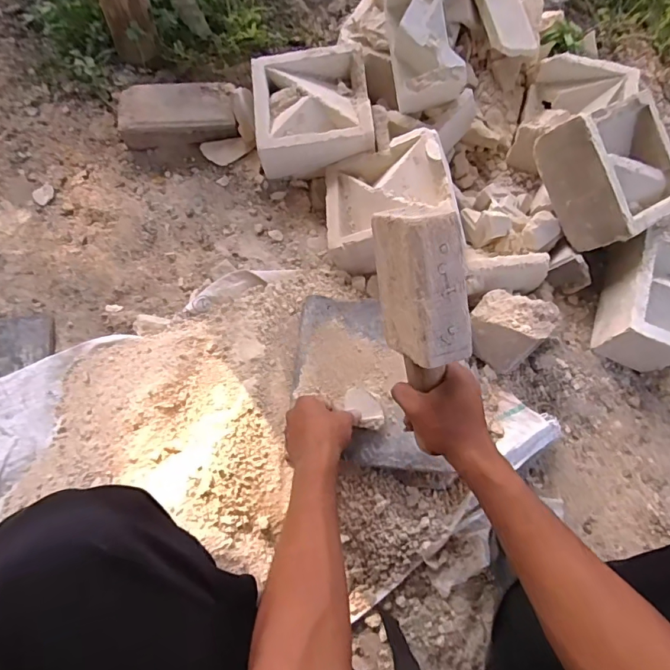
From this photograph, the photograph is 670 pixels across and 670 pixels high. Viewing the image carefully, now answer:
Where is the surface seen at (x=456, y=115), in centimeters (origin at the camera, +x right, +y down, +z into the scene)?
(21.6, -39.0, 82.7)

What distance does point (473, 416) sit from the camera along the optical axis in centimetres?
44.9

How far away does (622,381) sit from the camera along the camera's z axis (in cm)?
75.9

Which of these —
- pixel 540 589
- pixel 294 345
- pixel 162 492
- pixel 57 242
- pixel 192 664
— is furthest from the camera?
pixel 57 242

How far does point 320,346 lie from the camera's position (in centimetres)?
67.9

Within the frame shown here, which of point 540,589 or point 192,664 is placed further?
point 540,589

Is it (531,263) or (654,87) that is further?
(654,87)

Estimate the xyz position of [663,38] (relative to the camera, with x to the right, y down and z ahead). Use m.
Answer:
(0.722, -0.651, 1.029)

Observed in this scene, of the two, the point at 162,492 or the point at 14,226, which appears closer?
the point at 162,492

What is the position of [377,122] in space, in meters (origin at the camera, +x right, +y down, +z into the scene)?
(0.077, -0.384, 0.844)

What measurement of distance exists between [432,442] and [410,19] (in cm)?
67.0

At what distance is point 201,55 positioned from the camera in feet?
3.15

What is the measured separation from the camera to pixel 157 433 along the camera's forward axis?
631mm

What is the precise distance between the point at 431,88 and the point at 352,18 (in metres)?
0.28

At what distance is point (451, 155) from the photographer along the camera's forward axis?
889 millimetres

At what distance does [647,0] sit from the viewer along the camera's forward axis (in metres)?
1.04

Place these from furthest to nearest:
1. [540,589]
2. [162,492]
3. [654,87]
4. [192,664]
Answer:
[654,87] > [162,492] > [540,589] > [192,664]

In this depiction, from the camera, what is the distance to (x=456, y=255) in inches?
16.04

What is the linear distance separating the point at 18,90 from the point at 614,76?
3.812 ft

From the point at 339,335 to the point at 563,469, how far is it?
0.39 m

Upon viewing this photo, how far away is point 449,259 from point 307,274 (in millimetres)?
396

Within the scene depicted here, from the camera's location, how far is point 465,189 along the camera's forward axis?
0.90 metres

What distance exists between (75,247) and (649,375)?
0.99 meters
